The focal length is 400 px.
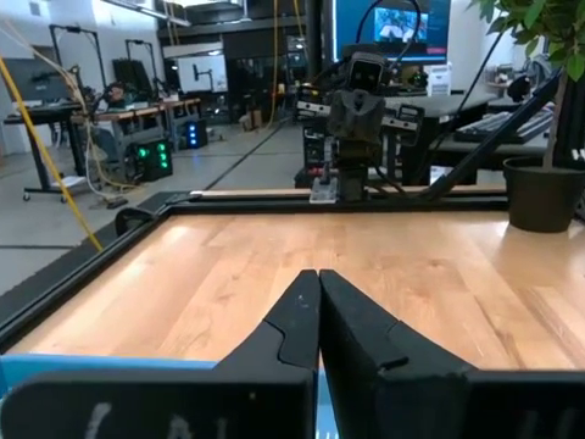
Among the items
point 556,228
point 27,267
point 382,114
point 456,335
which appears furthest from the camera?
point 27,267

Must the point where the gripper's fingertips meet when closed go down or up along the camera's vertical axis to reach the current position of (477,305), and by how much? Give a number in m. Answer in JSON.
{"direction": "down", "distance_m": 0.072}

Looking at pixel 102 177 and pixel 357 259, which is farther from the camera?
pixel 102 177

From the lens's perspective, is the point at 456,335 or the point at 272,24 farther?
the point at 272,24

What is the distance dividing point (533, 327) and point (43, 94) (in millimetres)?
4510

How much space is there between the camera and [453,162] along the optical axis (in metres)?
0.987

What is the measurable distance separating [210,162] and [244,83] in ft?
4.662

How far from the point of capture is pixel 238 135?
21.263ft

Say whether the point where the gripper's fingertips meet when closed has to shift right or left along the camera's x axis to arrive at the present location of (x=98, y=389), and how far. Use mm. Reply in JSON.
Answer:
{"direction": "left", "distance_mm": 24}

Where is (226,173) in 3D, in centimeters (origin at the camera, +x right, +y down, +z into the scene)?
(-75.6, -51.5, 445.0)

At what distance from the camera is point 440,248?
1.888ft

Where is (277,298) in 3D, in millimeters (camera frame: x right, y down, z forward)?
(-19, 93, 465)

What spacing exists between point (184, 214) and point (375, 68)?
0.449 m

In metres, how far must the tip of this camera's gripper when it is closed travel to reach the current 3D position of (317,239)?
0.521

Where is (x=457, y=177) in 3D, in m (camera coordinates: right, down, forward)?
(0.297, -0.076, 0.723)

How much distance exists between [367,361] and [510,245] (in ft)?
1.927

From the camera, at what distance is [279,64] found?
561.4 cm

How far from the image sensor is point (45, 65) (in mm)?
3764

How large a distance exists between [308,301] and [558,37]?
631 millimetres

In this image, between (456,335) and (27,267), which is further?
(27,267)

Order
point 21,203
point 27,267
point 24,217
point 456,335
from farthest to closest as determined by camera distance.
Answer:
point 21,203 > point 24,217 > point 27,267 > point 456,335

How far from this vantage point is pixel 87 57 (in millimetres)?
4773

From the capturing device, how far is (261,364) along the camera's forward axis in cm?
5.8

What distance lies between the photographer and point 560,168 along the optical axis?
637mm

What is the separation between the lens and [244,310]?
0.442 meters

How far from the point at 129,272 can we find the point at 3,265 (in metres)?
2.632

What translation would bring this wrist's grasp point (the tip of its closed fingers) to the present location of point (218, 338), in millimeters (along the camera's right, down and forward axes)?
(-81, 100, 285)
